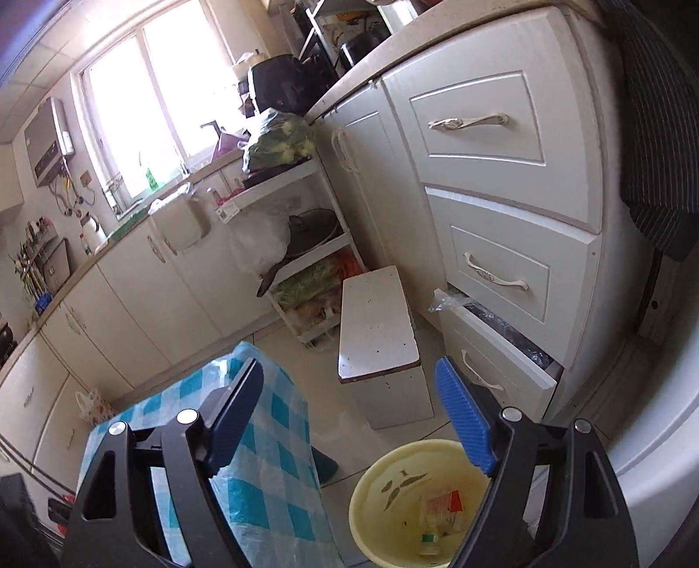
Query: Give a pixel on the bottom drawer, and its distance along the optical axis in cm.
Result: [503, 350], 38.3 cm
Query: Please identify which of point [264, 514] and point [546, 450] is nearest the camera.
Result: point [546, 450]
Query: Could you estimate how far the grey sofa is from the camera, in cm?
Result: I can't tell, because I don't see any grey sofa.
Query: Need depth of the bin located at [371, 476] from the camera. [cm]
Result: 34.3 cm
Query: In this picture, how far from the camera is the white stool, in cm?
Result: 60.8 cm
